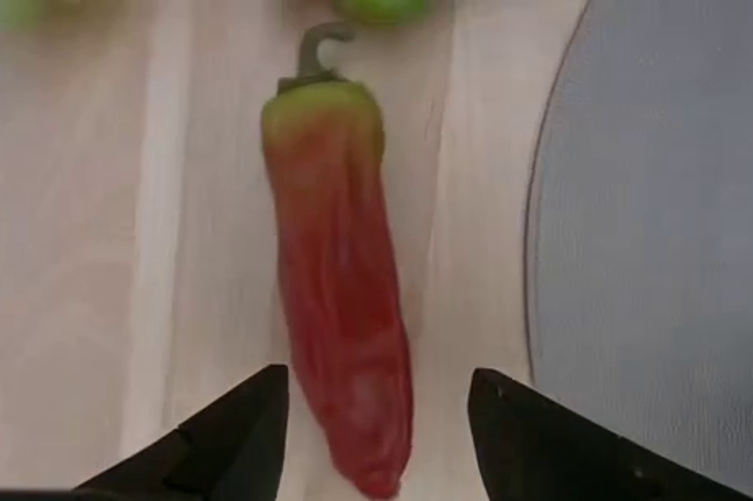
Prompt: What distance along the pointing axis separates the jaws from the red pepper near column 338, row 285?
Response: 5 cm.

